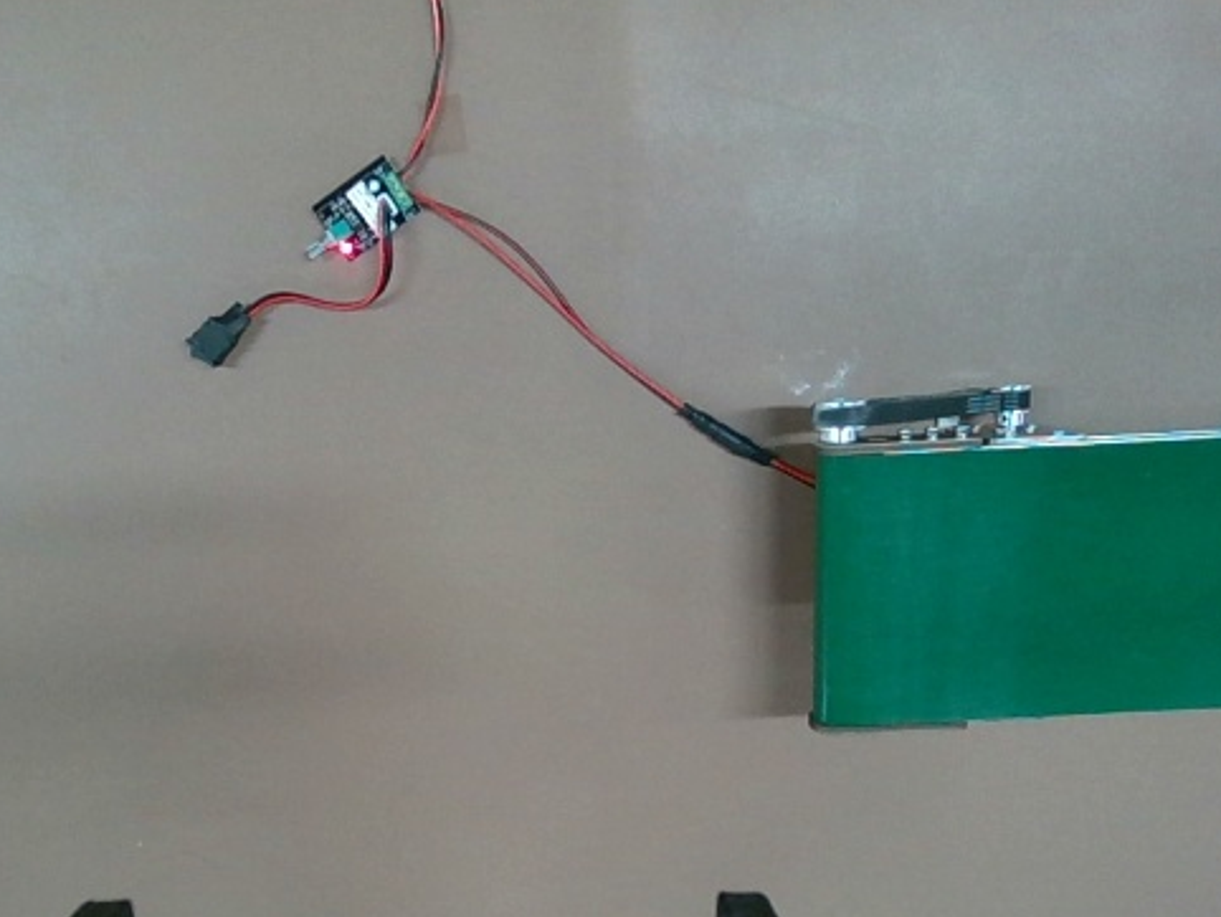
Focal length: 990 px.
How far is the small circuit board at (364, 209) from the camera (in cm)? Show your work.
True size ≈ 6.4 cm
Edge pixels: (308, 250), (401, 184)
Apparent size = √((401 − 308)² + (250 − 184)²) = 114 px
Depth = focal length × true size ÷ apparent size = 990 × 6.4 ÷ 114 = 55.6 cm
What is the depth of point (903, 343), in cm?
55.1
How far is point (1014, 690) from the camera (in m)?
0.520
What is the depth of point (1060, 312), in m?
0.544
